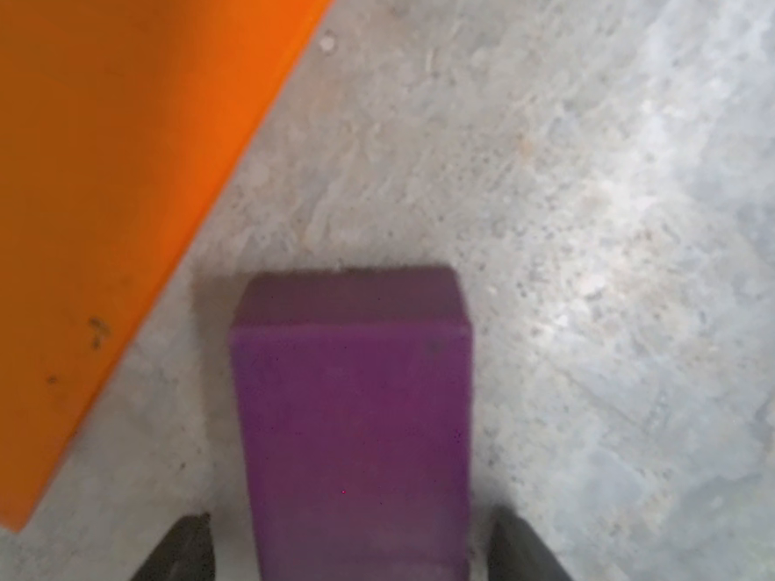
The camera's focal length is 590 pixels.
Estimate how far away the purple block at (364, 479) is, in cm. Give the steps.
Actual size ≈ 2.8 cm
Edge pixels: (247, 479), (468, 479)
Size in pixels = 468 - 247 = 221 px
Depth = focal length * actual size / size in pixels = 590 * 2.8 / 221 = 7.5 cm
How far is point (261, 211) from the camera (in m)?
0.075
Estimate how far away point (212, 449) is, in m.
0.088
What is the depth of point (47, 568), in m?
0.097
